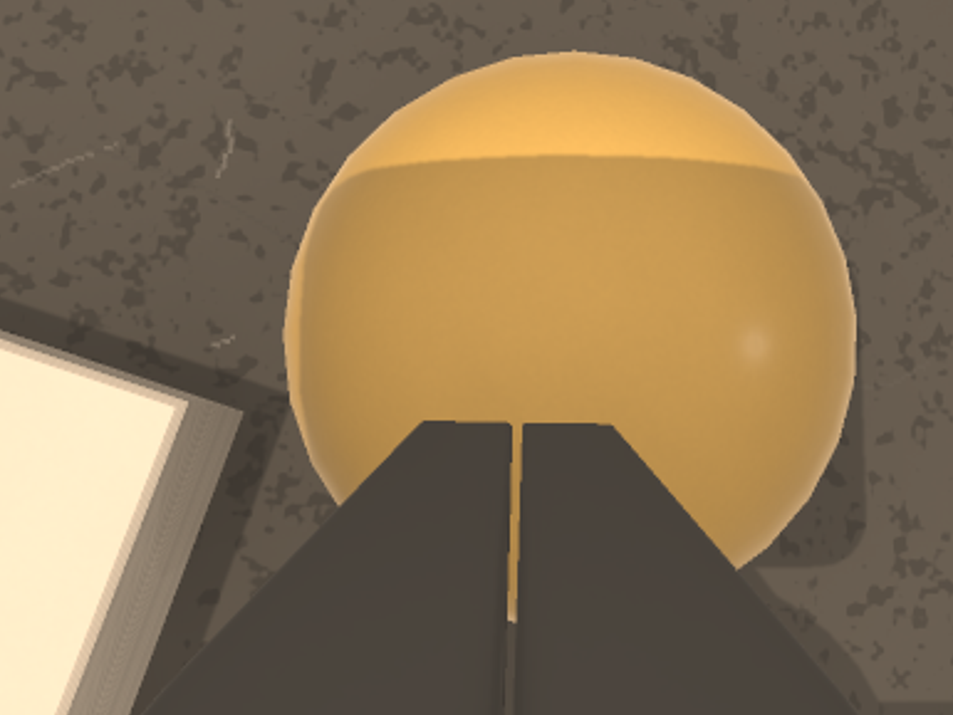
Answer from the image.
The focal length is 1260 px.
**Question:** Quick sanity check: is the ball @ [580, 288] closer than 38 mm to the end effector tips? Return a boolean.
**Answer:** True

